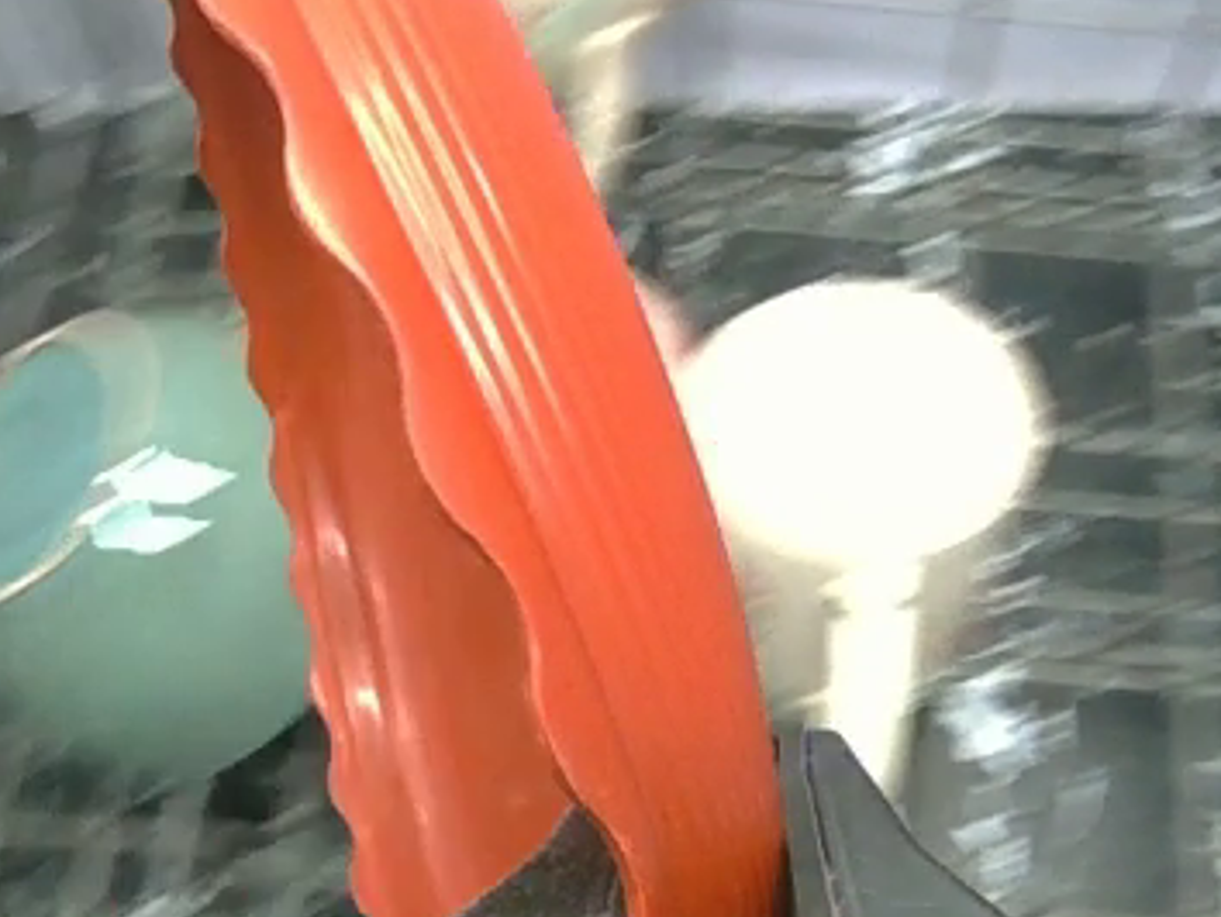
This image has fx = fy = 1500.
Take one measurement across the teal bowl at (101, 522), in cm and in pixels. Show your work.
Physical size ≈ 13.4 cm
Opposite edges: (55, 329), (129, 771)
Size in the image = √((129 − 55)² + (771 − 329)²) = 448 px
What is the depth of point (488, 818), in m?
0.177
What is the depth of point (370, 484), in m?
0.186
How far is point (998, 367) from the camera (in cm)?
44.8
